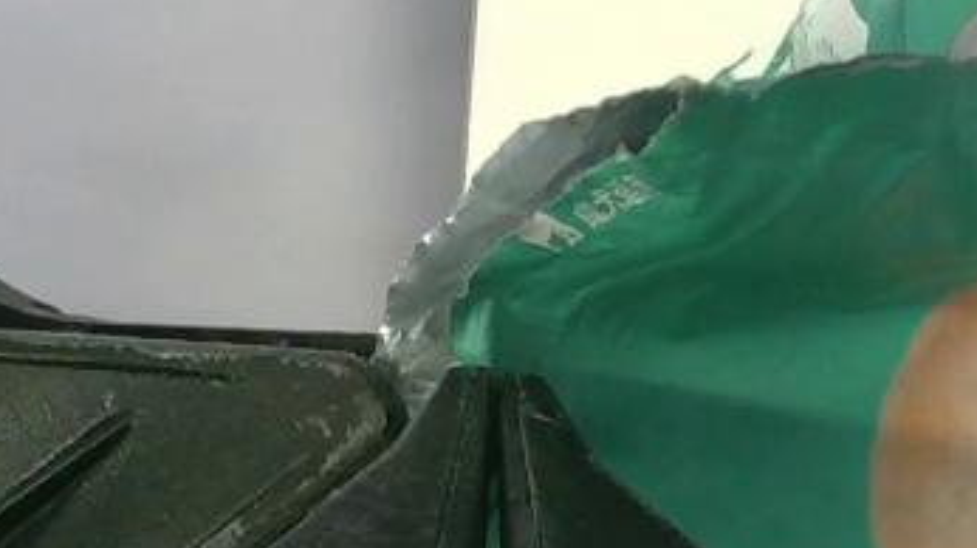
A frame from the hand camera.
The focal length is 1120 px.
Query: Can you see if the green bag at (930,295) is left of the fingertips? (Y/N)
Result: N.
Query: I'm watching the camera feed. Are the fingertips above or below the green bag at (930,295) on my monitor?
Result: Below.
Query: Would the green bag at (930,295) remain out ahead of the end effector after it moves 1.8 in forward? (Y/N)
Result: N.
